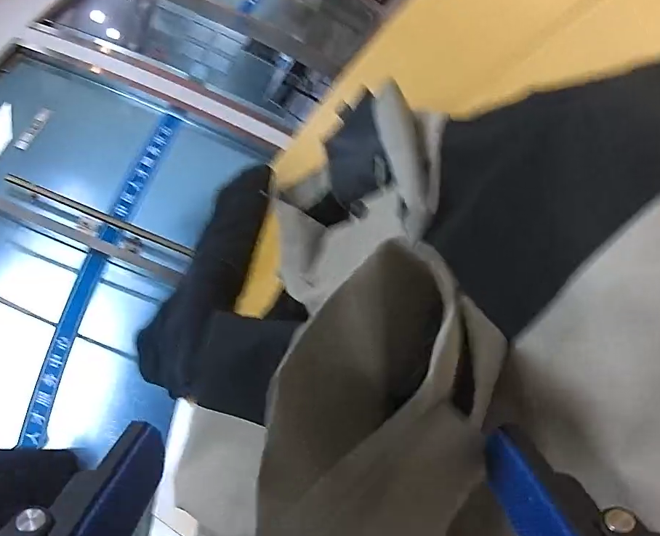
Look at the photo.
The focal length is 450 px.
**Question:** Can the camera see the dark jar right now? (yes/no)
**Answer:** No

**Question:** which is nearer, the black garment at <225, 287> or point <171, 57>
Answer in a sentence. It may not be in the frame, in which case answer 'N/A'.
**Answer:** Looking at the black garment at <225, 287> and point <171, 57>, the camera sits closer to the black garment at <225, 287>.

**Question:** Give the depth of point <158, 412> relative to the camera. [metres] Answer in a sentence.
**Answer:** Point <158, 412> appears at a camera distance of 1.67 metres.

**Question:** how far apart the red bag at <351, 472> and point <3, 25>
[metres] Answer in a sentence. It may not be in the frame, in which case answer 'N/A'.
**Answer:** N/A

